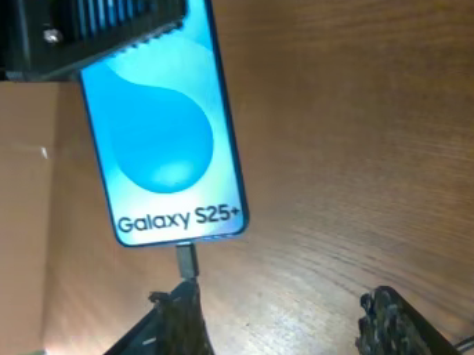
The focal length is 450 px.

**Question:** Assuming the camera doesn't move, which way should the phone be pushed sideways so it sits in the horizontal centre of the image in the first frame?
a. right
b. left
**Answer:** a. right

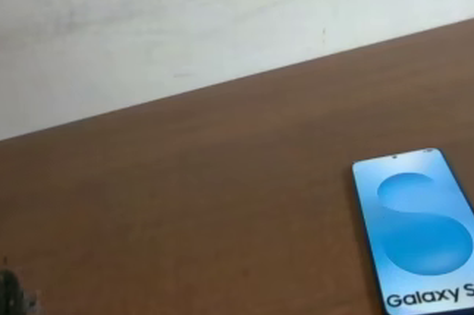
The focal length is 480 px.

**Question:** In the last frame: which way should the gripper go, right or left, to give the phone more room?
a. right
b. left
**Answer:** b. left

